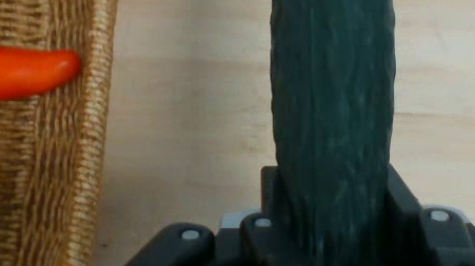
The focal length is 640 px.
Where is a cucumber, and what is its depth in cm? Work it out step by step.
Pixel: (333, 16)
Edge pixels: (272, 88), (392, 87)
Span in the image = √((392 - 272)² + (88 - 87)²) = 120 px
Real span ≈ 3.1 cm
Depth = focal length · real span / span in the image = 640 · 3.1 / 120 = 16.5 cm
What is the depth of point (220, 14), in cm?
34.3
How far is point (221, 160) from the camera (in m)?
0.320
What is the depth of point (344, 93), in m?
0.162
